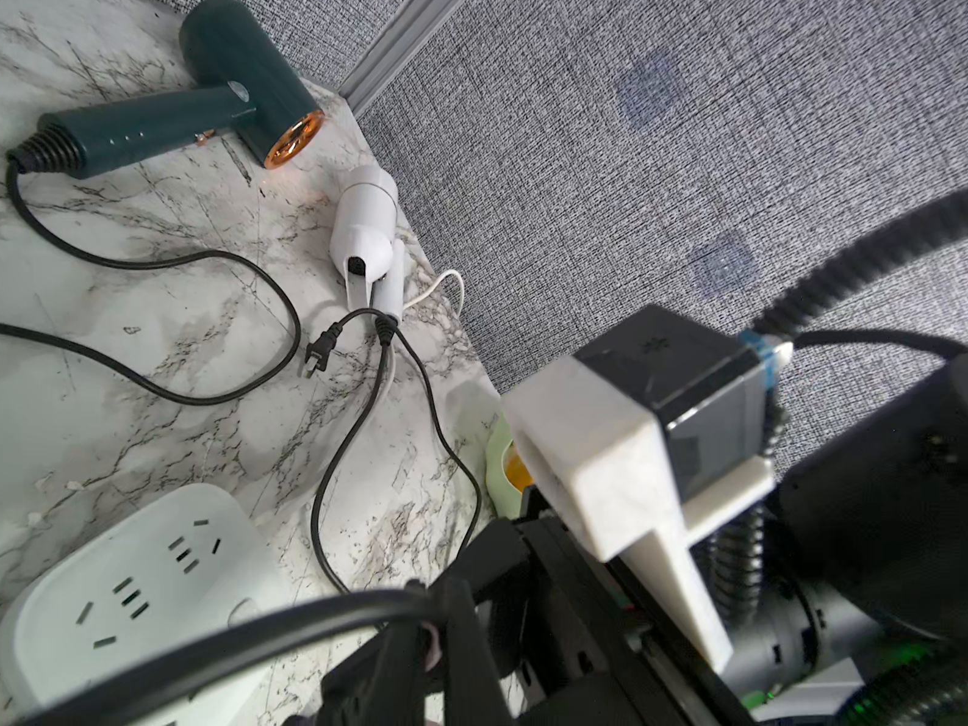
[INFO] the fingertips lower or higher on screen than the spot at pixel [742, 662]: Higher
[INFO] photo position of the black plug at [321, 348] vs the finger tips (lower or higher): Higher
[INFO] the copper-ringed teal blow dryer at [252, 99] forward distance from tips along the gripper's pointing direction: 34 cm
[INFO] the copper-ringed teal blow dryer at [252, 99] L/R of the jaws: Left
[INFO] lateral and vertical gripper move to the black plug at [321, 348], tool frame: Left by 8 cm / down by 5 cm
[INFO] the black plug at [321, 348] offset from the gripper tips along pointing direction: 23 cm
